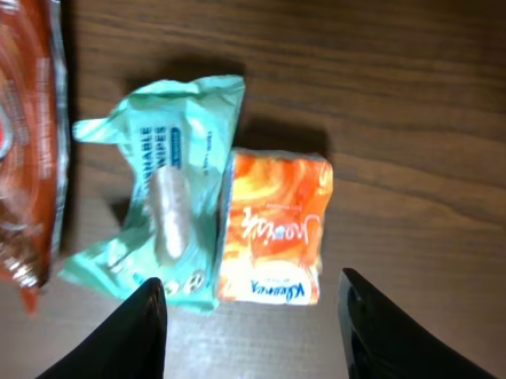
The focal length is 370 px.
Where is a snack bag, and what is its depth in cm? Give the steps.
Location: (277, 186)
Edges: (267, 302), (281, 151)
Size in pixels = sqrt((281 - 267)^2 + (302 - 151)^2) = 152 px
Real size: about 7.3 cm
Distance from the camera = focal length * real size / size in pixels = 370 * 7.3 / 152 = 17.8 cm
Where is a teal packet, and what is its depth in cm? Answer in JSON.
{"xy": [168, 126], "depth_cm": 16.1}
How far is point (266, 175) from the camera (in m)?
0.17
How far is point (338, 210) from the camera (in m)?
0.21
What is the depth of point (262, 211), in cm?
17.3
